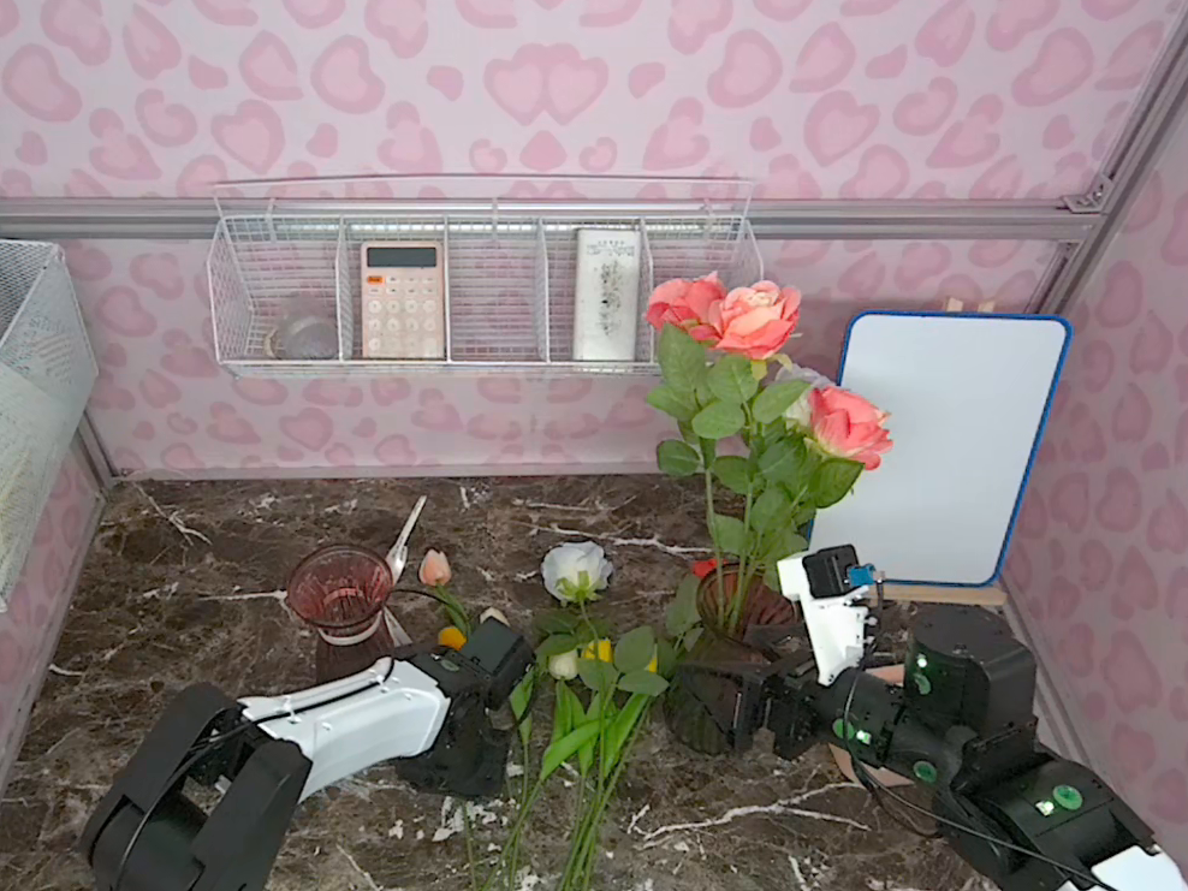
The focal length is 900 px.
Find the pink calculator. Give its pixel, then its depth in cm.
(402, 283), 95.4 cm
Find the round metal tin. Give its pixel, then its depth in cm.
(304, 338), 95.0 cm
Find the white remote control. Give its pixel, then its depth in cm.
(607, 278), 93.8 cm
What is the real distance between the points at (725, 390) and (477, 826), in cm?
49.5
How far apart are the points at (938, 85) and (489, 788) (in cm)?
81.6
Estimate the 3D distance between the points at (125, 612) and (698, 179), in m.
0.82
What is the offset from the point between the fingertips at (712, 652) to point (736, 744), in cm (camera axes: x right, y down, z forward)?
-0.5, 5.5, -8.6
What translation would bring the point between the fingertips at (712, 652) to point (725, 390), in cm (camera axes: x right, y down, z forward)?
1.6, -21.4, 2.1
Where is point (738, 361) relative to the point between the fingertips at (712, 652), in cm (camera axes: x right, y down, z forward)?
2.0, -23.2, -0.5
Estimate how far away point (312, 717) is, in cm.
56.6
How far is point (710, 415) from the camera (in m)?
0.76
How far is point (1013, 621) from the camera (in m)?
1.10
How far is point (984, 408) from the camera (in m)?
0.91
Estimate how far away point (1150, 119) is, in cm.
88.0
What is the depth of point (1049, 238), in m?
1.00
